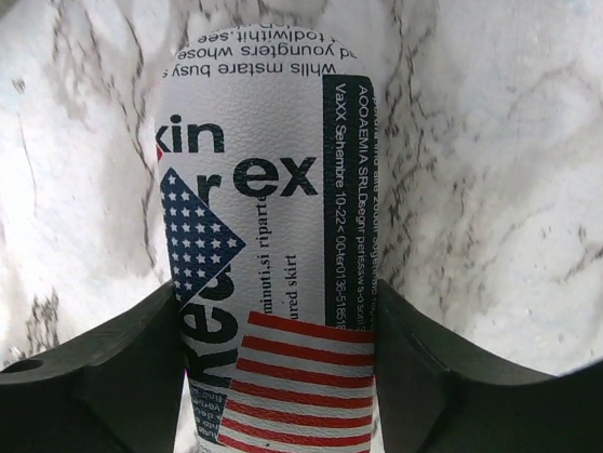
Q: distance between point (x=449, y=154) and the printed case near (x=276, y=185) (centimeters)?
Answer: approximately 6.3 centimeters
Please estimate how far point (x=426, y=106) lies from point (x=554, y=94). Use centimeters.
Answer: approximately 3.9 centimeters
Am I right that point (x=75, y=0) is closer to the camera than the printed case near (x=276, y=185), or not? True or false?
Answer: false
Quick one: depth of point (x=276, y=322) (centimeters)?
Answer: approximately 11.9 centimeters
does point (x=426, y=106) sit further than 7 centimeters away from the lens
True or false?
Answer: true
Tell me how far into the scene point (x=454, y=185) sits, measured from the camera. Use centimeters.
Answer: approximately 14.1 centimeters
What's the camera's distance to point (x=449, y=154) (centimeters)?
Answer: approximately 13.8 centimeters
